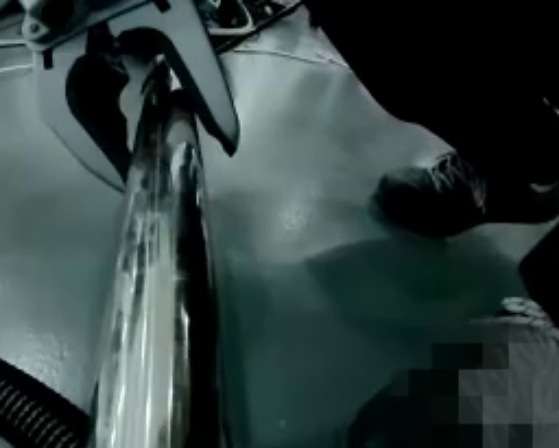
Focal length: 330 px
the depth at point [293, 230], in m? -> 0.364 m
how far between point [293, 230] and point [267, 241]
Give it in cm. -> 3.8 cm
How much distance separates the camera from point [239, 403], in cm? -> 20.4 cm
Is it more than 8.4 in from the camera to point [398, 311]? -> yes
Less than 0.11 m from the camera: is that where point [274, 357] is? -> no
